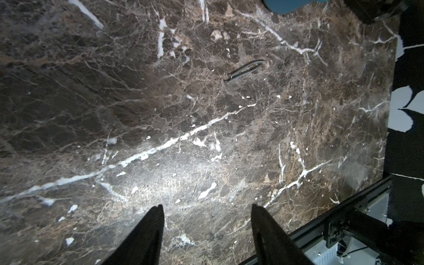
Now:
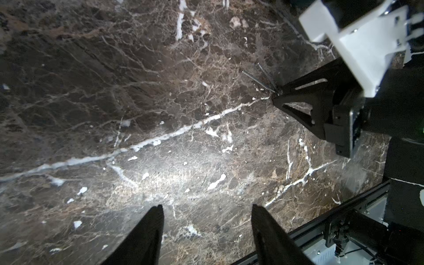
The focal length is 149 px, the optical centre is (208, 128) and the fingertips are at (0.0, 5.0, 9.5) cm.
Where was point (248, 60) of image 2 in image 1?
[232, 70]
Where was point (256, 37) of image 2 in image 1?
[238, 47]
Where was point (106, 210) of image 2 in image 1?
[97, 225]
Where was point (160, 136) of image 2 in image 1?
[147, 151]
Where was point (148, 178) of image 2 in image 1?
[138, 192]
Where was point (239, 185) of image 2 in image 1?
[230, 192]
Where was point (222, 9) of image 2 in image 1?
[202, 24]
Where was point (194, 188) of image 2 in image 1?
[184, 198]
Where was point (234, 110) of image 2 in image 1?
[221, 119]
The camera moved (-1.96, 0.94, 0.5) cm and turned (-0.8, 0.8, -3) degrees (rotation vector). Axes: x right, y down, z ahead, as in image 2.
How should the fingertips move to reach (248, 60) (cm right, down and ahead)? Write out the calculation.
In image 1: (232, 70)
Lens distortion: small
Without the rotation = (232, 70) rotated by (0.8, -0.8, 3) degrees = (233, 69)
Disparity in x = 233 - 248 = -15 px
Pixels from centre = 233 - 208 = 25 px
Depth = (focal length · move right - pixels from centre · move ahead) / disparity = (149 · (-1.96) - 25 · 0.5) / (-15) = (-292.04 - 12.5) / (-15) = -304.54 / (-15) = 20.3 cm
Right of the camera ≈ 5.5 cm
Down from the camera ≈ -8.7 cm
From the fingertips = (right, down, depth) - fingertips = (5.5, -8.7, 20.3) - (0.0, 5.0, 9.5) = (5.5, -13.7, 10.8) cm
Between the fingers? no
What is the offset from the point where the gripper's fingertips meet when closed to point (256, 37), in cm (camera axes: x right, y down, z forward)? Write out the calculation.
In image 1: (238, 47)
Lens distortion: small
Without the rotation = (238, 47) rotated by (0.8, -0.8, 3) degrees = (240, 46)
Disparity in x = 240 - 256 = -16 px
Pixels from centre = 240 - 208 = 32 px
Depth = (focal length · move right - pixels from centre · move ahead) / disparity = (149 · (-1.96) - 32 · 0.5) / (-16) = (-292.04 - 16) / (-16) = -308.04 / (-16) = 19.3 cm
Right of the camera ≈ 6.2 cm
Down from the camera ≈ -11.2 cm
From the fingertips = (right, down, depth) - fingertips = (6.2, -11.2, 19.3) - (0.0, 5.0, 9.5) = (6.2, -16.2, 9.8) cm
Between the fingers? no
